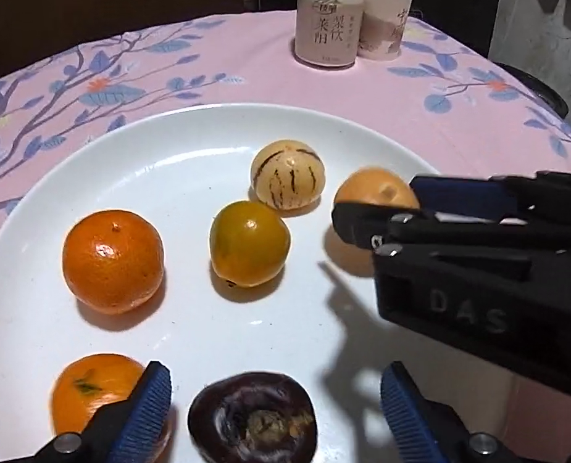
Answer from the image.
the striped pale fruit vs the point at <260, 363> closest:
The point at <260, 363>.
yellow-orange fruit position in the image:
<250, 243>
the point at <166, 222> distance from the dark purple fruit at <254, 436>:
0.13 m.
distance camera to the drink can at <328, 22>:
0.33 m.
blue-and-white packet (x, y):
Blue-and-white packet not found.
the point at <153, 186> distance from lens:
0.22 m.
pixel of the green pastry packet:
Not in the image.
